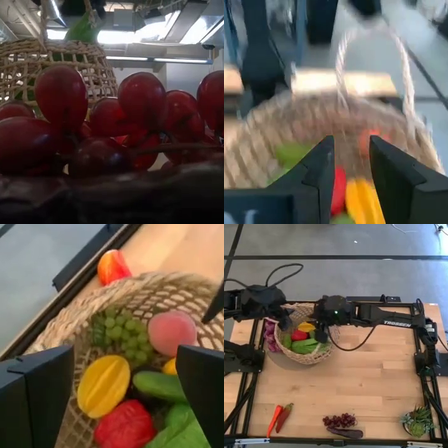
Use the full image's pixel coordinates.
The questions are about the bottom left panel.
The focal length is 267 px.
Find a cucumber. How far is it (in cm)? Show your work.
Location: (159, 386)
Endpoints: (158, 398), (162, 374)
Size in the image = √((162 - 158)² + (398 - 374)²) = 24 px
Actual size ≈ 3.3 cm
Distance from the camera = focal length · actual size / size in the image = 267 · 3.3 / 24 = 36.7 cm
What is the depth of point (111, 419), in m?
0.364
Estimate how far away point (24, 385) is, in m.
0.061
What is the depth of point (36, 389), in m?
0.068
